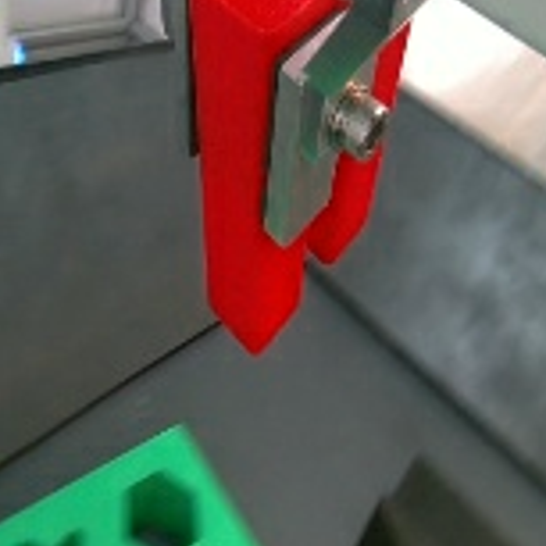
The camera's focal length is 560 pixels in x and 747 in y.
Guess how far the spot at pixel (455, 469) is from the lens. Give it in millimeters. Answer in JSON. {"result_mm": 545}
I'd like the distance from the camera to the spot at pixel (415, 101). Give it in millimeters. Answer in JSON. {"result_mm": 692}
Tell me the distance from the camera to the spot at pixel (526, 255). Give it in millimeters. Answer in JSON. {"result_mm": 618}
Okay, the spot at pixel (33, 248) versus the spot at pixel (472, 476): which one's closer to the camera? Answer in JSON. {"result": "spot at pixel (33, 248)"}
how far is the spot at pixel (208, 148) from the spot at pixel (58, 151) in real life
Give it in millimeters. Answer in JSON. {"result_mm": 348}
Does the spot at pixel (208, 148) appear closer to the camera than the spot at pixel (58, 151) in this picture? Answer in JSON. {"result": true}
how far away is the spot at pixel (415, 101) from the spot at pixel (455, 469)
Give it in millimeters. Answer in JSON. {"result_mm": 328}
